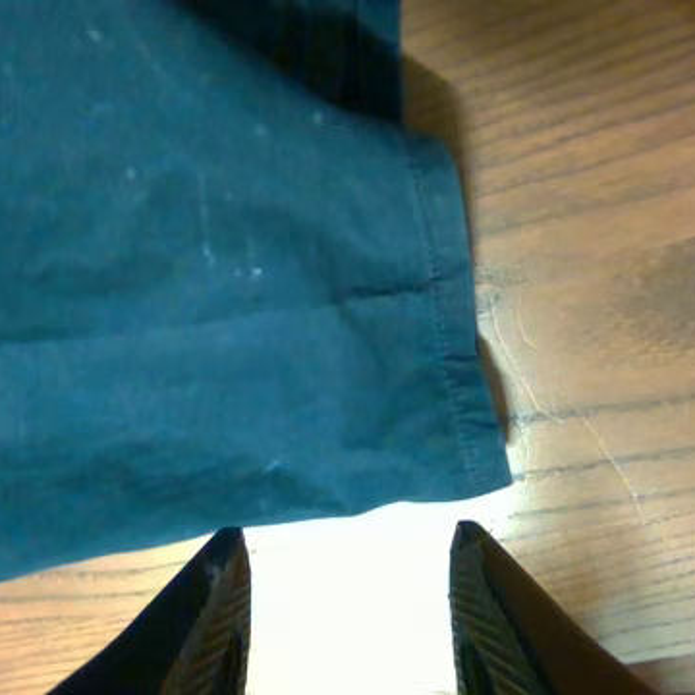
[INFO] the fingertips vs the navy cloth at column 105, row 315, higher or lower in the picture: lower
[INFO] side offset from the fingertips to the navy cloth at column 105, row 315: left 3.4in
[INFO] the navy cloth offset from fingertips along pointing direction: 5.3in
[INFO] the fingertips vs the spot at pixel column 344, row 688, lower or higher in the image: higher
